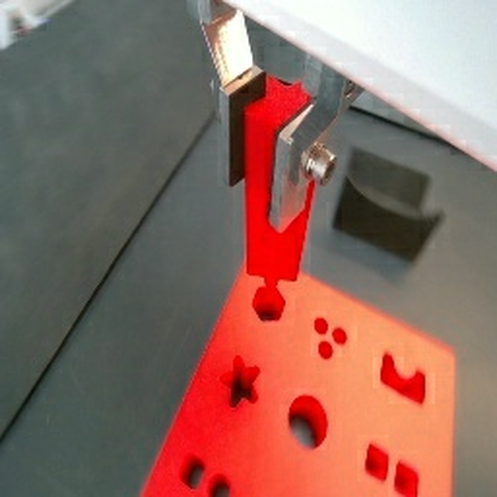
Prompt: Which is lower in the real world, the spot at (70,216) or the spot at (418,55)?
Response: the spot at (70,216)

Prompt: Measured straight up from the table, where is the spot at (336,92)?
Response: 27.9cm

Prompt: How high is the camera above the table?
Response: 33.6cm

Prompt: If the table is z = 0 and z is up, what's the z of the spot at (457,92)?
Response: 30.2cm

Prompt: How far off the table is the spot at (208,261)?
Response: 0.0cm

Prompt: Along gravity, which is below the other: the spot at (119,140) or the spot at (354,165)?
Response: the spot at (354,165)

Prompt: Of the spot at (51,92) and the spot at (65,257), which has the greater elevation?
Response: the spot at (51,92)

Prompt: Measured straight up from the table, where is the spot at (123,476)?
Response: 0.0cm

